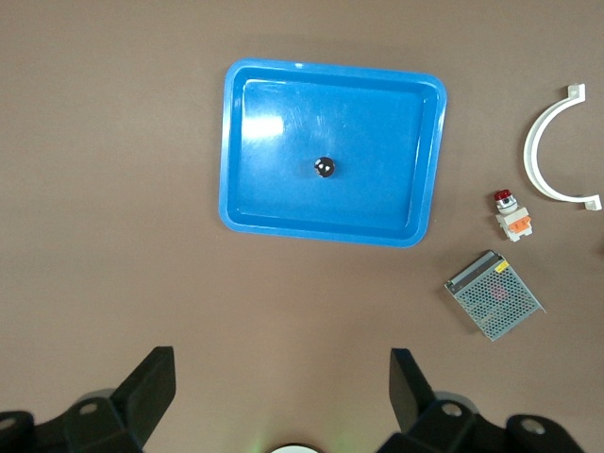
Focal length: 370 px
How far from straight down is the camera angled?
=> 11°.
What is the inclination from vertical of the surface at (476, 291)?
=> 89°.
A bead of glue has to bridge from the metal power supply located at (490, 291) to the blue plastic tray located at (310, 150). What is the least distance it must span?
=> 9.5 cm.
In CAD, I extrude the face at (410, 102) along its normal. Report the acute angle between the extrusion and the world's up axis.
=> 1°.
